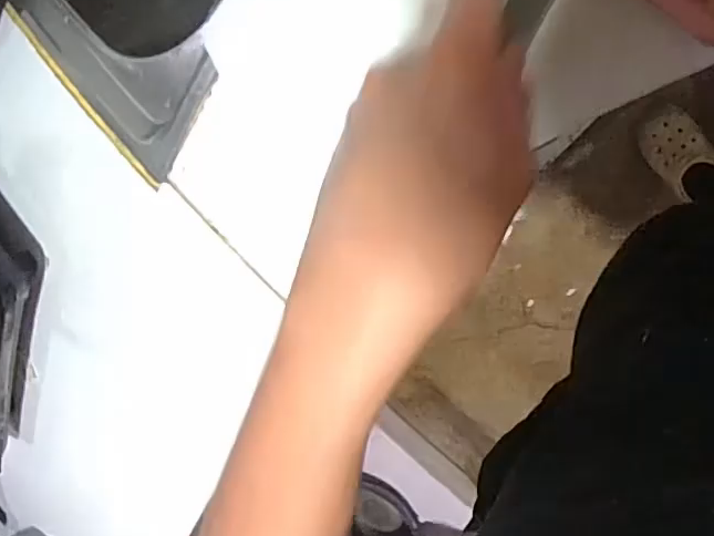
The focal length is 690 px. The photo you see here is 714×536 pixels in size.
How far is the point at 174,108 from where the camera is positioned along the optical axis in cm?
41.9

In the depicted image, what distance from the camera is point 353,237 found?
0.228m

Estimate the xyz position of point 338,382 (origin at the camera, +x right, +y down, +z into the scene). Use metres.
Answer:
(-0.007, 0.038, 0.232)

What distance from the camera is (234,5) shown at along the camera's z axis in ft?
1.179

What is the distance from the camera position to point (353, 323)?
230 mm

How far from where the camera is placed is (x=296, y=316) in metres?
0.239

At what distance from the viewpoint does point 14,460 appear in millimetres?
728

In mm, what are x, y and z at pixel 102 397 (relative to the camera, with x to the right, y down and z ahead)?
(-234, 99, 578)

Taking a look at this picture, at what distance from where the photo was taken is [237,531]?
25.6 centimetres

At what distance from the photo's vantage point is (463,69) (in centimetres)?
21.7

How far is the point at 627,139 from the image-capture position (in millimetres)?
1089
